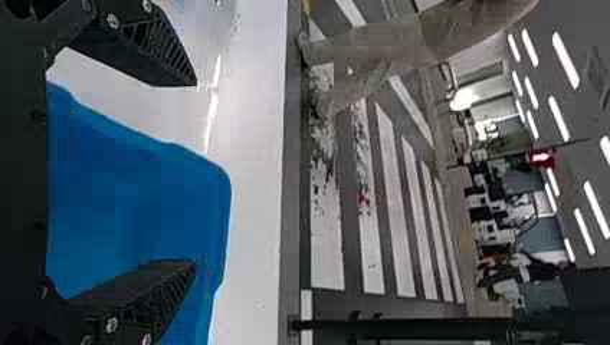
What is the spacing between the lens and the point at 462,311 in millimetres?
5206

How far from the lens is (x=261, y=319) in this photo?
429 millimetres

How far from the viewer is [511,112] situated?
623.8 cm

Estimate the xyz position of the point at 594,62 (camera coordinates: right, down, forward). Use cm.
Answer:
(388.4, -148.2, 422.2)

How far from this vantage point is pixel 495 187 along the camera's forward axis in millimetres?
6221

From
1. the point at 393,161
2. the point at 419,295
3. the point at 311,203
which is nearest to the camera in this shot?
the point at 311,203

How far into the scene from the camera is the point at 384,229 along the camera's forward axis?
10.281 ft

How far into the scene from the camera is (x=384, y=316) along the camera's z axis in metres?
2.625

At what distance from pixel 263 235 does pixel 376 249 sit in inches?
99.14

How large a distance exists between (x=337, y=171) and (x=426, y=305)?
223.4 cm

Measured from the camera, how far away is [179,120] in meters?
0.396

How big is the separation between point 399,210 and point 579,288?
8.516 ft

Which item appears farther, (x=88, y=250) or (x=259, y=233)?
(x=259, y=233)

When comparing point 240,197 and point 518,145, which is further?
point 518,145

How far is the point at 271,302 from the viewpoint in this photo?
45.4cm

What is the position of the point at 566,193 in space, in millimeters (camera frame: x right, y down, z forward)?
(4480, 386, 5395)

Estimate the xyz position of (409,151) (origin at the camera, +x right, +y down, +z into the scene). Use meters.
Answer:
(1.534, -0.301, 4.786)

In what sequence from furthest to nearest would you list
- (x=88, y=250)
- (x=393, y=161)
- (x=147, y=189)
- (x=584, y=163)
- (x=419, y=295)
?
(x=584, y=163) → (x=393, y=161) → (x=419, y=295) → (x=147, y=189) → (x=88, y=250)

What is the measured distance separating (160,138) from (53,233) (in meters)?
0.148

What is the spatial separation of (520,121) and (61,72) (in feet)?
24.241

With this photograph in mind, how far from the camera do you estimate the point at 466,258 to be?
19.635 ft

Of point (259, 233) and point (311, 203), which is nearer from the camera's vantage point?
point (259, 233)

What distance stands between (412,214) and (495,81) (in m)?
4.271
